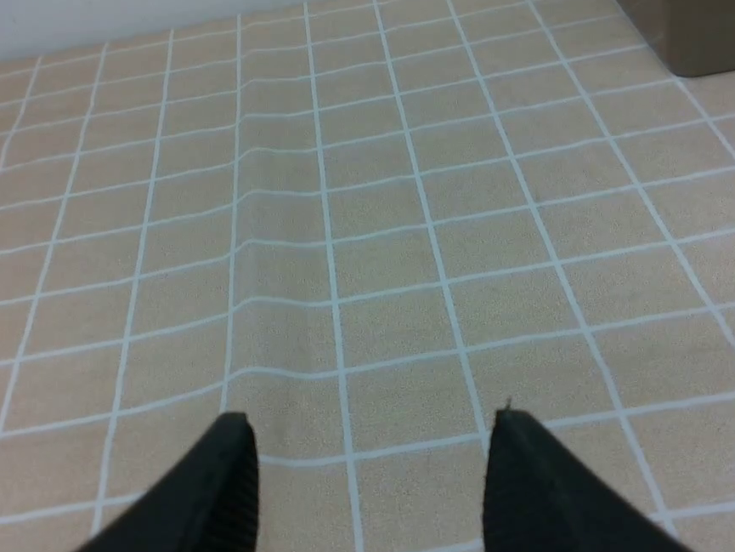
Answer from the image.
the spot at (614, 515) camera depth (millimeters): 87
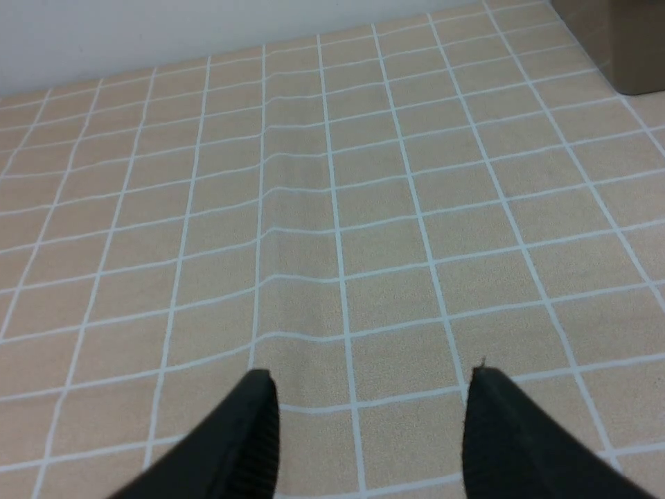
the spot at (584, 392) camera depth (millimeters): 258
